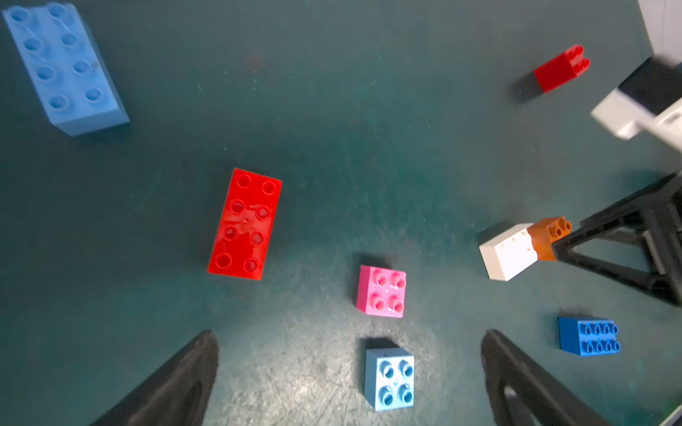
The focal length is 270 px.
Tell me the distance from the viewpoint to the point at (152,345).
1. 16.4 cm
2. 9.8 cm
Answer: 1
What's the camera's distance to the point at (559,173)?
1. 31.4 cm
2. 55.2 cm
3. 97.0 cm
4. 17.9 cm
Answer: 1
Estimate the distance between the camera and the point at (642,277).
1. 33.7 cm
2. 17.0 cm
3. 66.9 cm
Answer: 2
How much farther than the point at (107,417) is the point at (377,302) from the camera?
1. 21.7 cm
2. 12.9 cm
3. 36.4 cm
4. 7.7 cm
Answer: 2
